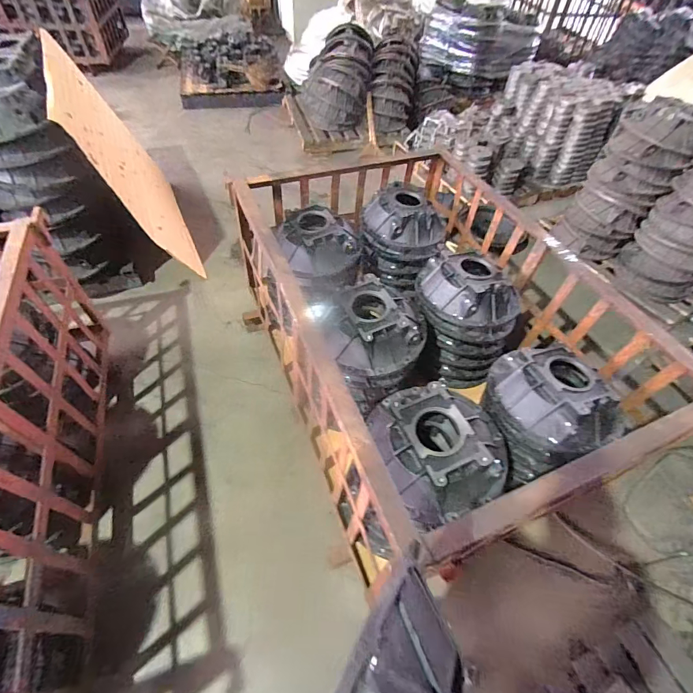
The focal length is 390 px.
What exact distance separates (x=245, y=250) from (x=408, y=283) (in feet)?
2.45

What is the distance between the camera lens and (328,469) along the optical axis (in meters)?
1.27

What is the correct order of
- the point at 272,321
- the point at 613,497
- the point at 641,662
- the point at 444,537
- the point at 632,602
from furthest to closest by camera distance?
the point at 272,321 > the point at 613,497 > the point at 632,602 > the point at 641,662 > the point at 444,537

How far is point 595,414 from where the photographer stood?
104.0 centimetres

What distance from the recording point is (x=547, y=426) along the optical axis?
1072mm

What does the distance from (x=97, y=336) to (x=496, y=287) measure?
1.68 metres

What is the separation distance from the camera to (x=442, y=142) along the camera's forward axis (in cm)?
245.5

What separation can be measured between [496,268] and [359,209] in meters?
0.71

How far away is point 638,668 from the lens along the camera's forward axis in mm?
1070

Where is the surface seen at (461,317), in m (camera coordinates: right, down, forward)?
(0.402, -0.100, 1.351)

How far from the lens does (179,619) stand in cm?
121.5

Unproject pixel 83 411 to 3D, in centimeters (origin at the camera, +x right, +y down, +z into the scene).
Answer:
(-100.7, 24.9, 148.0)

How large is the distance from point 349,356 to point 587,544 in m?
1.05

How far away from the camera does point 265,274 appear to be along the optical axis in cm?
159.6

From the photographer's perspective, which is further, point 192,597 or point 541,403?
point 192,597

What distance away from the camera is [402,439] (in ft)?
3.32

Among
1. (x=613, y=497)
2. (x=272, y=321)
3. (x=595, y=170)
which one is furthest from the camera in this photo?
(x=595, y=170)

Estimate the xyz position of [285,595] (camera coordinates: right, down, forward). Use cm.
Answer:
(-20.4, 83.5, 129.6)

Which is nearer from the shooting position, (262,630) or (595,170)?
(262,630)

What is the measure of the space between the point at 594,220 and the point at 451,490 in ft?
6.11

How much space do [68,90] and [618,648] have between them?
2.90 meters

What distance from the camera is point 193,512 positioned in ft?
4.70

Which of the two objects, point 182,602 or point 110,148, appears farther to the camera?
point 110,148
